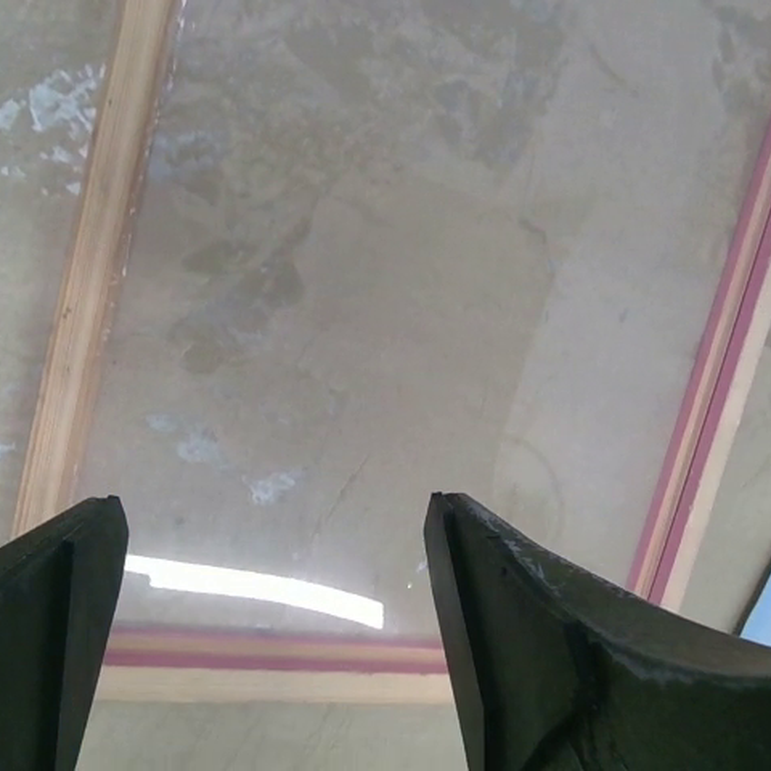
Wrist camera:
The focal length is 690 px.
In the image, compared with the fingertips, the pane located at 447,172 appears higher.
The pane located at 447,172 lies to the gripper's right.
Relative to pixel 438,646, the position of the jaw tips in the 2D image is higher.
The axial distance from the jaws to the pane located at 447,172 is 182 mm.
